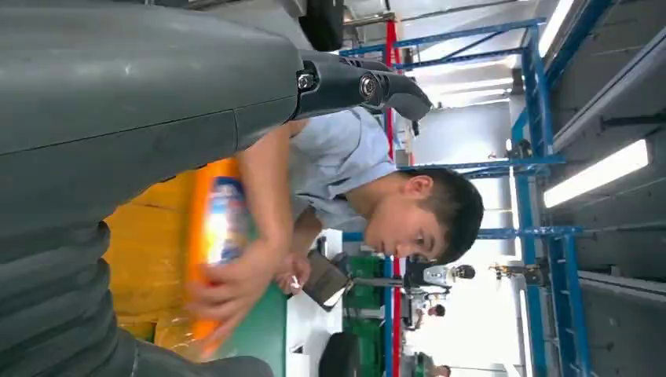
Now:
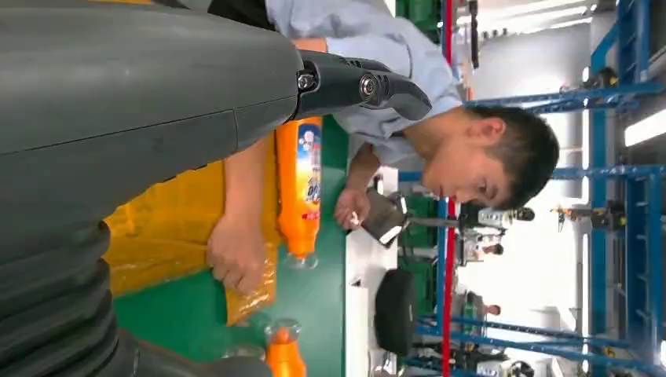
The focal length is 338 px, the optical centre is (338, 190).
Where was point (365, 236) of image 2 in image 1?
[307, 299]
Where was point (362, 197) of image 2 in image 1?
[303, 260]
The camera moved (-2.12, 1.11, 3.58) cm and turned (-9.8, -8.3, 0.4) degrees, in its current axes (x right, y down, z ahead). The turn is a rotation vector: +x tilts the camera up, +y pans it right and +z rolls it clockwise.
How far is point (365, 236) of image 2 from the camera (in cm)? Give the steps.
In image 1: (307, 299)
Lens distortion: small
Corrected for the turn = (307, 299) rotated by (9.8, 8.3, -0.4) degrees = (357, 238)
Disparity in x = 357 - 365 = -8 px, too small to triangulate
Estimated depth ≈ 106.1 cm
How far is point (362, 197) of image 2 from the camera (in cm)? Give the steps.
In image 1: (303, 260)
Lens distortion: small
Corrected for the turn = (303, 260) rotated by (9.8, 8.3, -0.4) degrees = (353, 201)
Disparity in x = 353 - 362 = -9 px, too small to triangulate
Estimated depth ≈ 84.2 cm
